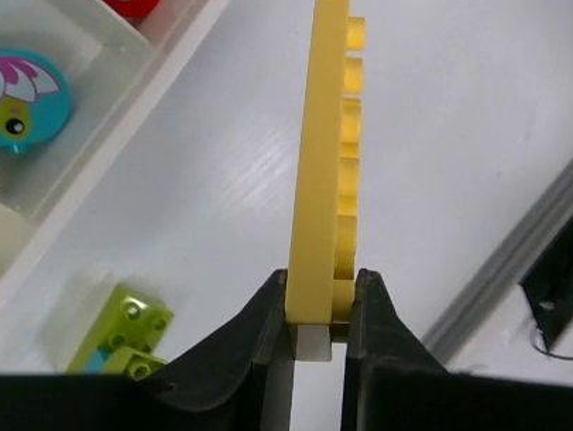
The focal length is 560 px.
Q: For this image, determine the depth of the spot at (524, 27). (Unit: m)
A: about 0.446 meters
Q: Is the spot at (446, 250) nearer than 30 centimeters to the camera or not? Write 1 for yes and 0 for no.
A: 0
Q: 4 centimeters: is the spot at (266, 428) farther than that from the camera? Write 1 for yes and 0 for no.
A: 1
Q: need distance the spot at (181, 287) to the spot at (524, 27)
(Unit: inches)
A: about 13.6 inches
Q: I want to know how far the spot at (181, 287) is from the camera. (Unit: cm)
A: about 33.8 centimeters
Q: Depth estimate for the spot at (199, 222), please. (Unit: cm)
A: about 33.6 centimeters
